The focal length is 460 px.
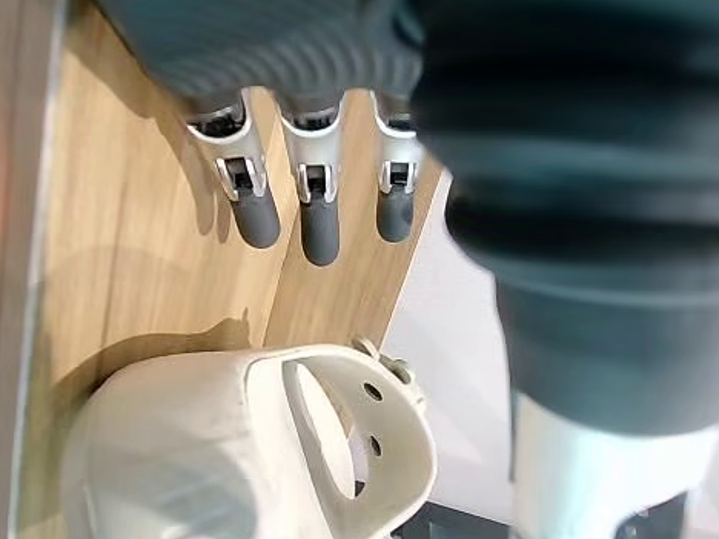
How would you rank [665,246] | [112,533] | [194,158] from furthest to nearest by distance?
[194,158], [112,533], [665,246]

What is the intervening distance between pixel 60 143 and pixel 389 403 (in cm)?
14.0

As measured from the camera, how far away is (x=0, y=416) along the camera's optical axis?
0.074 metres

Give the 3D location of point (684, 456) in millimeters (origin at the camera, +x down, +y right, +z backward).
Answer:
(24, 41, -58)

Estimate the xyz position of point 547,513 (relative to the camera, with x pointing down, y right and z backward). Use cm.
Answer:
(3.5, 2.7, -6.3)

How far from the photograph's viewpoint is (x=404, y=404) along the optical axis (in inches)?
7.43

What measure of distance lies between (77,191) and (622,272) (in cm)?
7.3

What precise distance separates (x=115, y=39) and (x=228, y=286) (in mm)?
90

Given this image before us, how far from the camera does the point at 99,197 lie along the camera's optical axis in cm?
7.7

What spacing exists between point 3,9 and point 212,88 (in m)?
0.030

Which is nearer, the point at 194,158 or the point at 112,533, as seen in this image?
the point at 112,533

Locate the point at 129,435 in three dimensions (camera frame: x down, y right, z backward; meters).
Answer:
(0.029, -0.041, -0.078)

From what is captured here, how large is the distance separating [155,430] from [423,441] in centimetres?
12.9

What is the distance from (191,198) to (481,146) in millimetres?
82

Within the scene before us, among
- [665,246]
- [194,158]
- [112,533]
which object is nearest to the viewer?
[665,246]

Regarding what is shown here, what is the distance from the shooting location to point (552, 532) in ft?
0.210

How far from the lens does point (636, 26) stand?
0.037 meters

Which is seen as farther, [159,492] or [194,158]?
[194,158]

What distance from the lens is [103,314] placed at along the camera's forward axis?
8.7 centimetres

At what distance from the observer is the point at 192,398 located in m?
0.085

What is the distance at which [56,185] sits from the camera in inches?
2.74

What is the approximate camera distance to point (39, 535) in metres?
0.091
